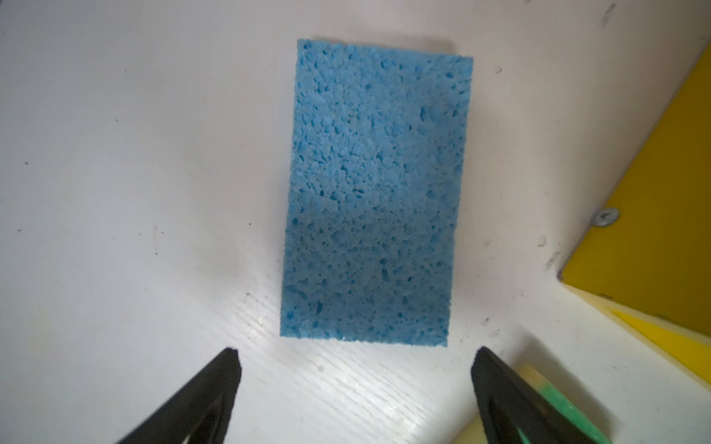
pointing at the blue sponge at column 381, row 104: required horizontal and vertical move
To line the gripper up with the blue sponge, it should move 1.3cm to the right and 8.0cm up.
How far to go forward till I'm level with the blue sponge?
Moving straight along its axis, the tool tip reaches the level of the blue sponge after 5.1cm.
